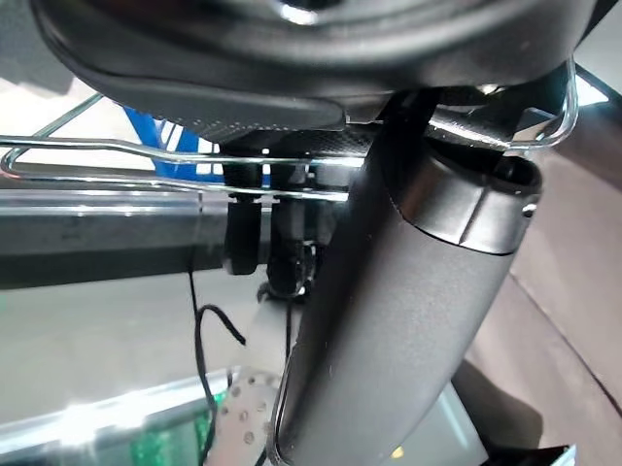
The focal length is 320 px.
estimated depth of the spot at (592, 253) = 36 in
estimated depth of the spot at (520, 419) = 45 in
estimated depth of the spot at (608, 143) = 33 in
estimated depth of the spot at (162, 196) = 30 in
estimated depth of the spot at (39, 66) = 22 in
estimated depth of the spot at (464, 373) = 52 in
